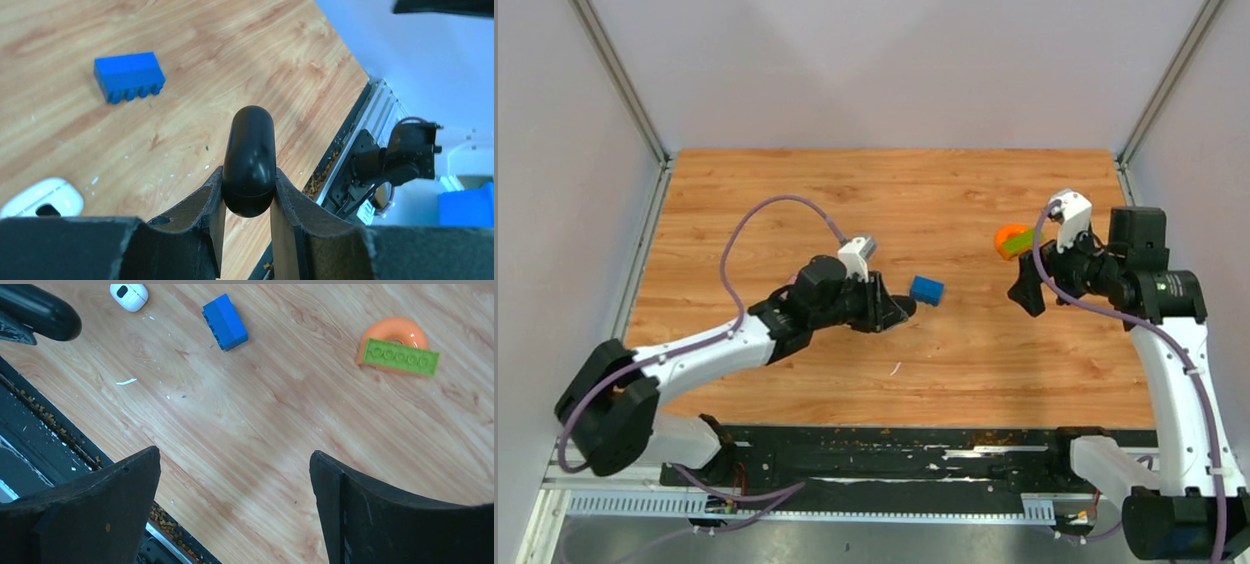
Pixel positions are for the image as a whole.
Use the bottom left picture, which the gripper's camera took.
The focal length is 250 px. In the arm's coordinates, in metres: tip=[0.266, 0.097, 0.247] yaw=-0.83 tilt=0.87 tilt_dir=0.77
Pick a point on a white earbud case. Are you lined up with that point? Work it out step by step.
White earbud case: pixel (128, 295)
Going straight down, the gripper lands at: (247, 433)
Offset right in the picture ≈ -0.171 m
Offset up in the picture ≈ 0.204 m
Picture right, in the arm's axes = (cos(yaw), sin(yaw)) = (cos(-0.83), sin(-0.83)) = (0.675, -0.738)
Picture up, in the arm's axes = (-sin(yaw), cos(yaw)) = (0.738, 0.675)
Move = offset right × picture right + offset up × picture up = -0.171 × (0.675, -0.738) + 0.204 × (0.738, 0.675) = (0.035, 0.264) m
Target = tip + move = (0.266, 0.097) + (0.035, 0.264) = (0.301, 0.361) m
Distance to move = √(0.035² + 0.264²) = 0.266 m
Lined up (within 0.02 m)? 0.266 ≥ 0.02, so no
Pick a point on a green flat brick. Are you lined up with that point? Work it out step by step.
Green flat brick: pixel (399, 356)
Going straight down, the gripper lands at: (247, 433)
Offset right in the picture ≈ 0.210 m
Offset up in the picture ≈ 0.106 m
Picture right, in the arm's axes = (cos(yaw), sin(yaw)) = (cos(-0.83), sin(-0.83)) = (0.675, -0.738)
Picture up, in the arm's axes = (-sin(yaw), cos(yaw)) = (0.738, 0.675)
Move = offset right × picture right + offset up × picture up = 0.210 × (0.675, -0.738) + 0.106 × (0.738, 0.675) = (0.220, -0.083) m
Target = tip + move = (0.266, 0.097) + (0.220, -0.083) = (0.486, 0.014) m
Distance to move = √(0.220² + (-0.083)²) = 0.235 m
Lined up (within 0.02 m)? 0.235 ≥ 0.02, so no
